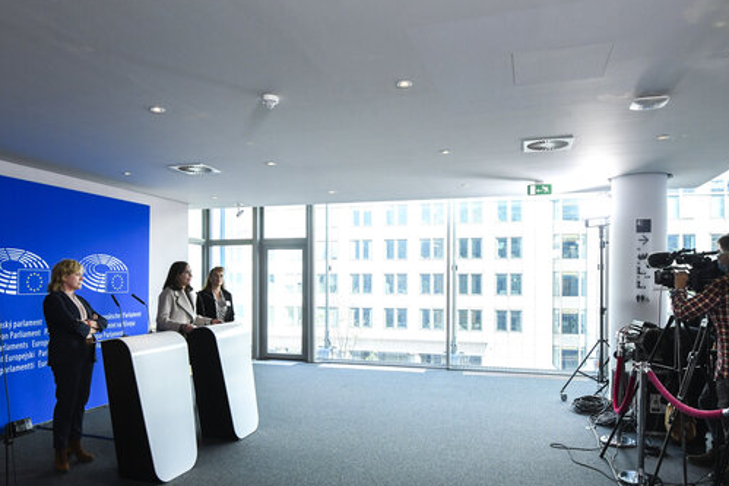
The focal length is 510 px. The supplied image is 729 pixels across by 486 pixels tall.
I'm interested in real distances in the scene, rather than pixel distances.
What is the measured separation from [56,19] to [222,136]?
204 cm

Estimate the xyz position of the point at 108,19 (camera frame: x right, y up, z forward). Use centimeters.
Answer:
(-127, 110, 261)

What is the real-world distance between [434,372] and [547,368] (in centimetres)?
179

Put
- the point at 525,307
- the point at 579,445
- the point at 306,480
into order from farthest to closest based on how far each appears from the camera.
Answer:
the point at 525,307 > the point at 579,445 > the point at 306,480

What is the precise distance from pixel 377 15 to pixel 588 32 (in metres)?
1.10

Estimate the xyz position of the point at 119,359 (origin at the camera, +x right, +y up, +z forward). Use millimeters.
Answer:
(-1728, -831, 3499)

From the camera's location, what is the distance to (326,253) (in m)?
9.41

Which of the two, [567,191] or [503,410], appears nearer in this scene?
[503,410]

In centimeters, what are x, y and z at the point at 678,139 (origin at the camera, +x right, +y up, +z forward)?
(285, 92, 474)

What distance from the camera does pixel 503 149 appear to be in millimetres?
5126

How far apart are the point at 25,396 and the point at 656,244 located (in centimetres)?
724

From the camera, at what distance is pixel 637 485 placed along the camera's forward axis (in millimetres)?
3423

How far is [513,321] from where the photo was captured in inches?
328

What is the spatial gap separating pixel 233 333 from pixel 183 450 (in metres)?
1.29

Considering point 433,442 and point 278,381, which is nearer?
point 433,442

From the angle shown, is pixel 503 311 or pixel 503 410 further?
pixel 503 311

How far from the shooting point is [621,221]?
6235 millimetres

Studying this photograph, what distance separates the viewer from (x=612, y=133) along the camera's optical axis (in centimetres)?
456

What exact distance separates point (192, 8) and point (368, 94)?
1.40 meters

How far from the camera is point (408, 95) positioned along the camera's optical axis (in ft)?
11.9

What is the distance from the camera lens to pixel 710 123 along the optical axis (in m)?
4.25

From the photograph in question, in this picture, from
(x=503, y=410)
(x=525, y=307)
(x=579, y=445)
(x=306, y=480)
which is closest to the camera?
(x=306, y=480)

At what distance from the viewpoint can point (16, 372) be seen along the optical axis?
5.12m
